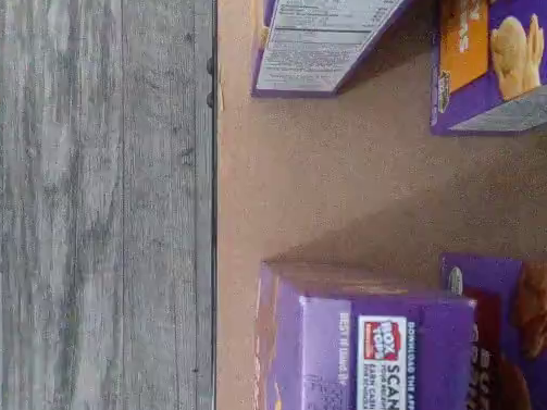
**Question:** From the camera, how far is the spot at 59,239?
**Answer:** 432 mm

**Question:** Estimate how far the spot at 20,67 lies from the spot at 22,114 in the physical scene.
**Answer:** 31 mm

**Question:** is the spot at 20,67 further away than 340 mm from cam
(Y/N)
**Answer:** Y

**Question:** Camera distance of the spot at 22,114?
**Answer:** 433 mm

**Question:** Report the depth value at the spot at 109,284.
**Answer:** 432 mm

